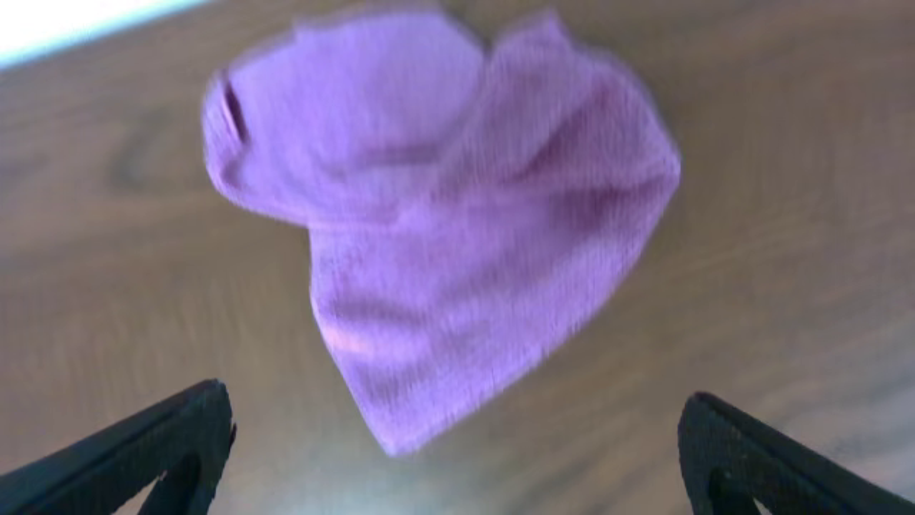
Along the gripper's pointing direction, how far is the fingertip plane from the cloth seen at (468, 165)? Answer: Approximately 14.7 centimeters.
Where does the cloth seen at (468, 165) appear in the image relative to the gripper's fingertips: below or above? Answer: Above.
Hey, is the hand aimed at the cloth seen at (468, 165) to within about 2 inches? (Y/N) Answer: Y.
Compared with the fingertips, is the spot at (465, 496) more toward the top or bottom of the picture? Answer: Bottom.
